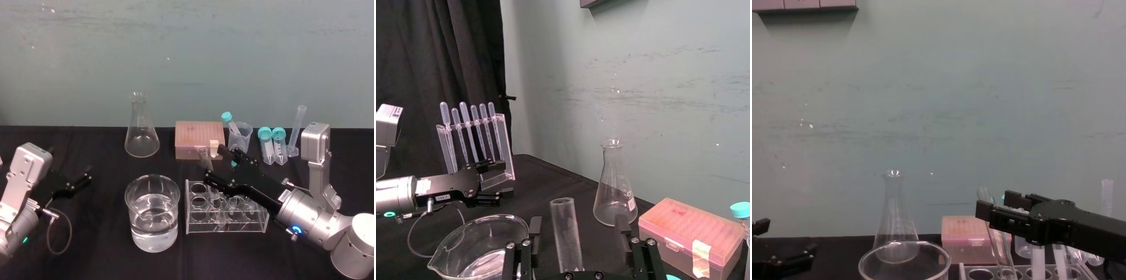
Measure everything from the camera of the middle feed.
(1) What is the depth value of the spot at pixel <436, 31>?
[A] 46.7 cm
[B] 95.9 cm
Solution: B
(2) Does the camera see the spot at pixel <553, 71> at a greater distance than the spot at pixel <440, 219>?
[A] Yes
[B] No
Solution: A
(3) Need depth of the spot at pixel <712, 58> from the camera.
[A] 108.2 cm
[B] 205.3 cm
[C] 57.0 cm
Solution: C
(4) Compute the norm of the vector from the spot at pixel <436, 31> to the spot at pixel <408, 30>.
[A] 7.9 cm
[B] 16.5 cm
[C] 3.8 cm
Solution: B
(5) So how far away from us is the spot at pixel <408, 30> in this picture?
[A] 67.1 cm
[B] 101.1 cm
Solution: B
(6) For this image, determine the depth of the spot at pixel <399, 20>.
[A] 99.4 cm
[B] 203.9 cm
Solution: A
(7) So how far away from us is the spot at pixel <465, 70> in this picture?
[A] 54.5 cm
[B] 153.5 cm
[C] 91.5 cm
Solution: C
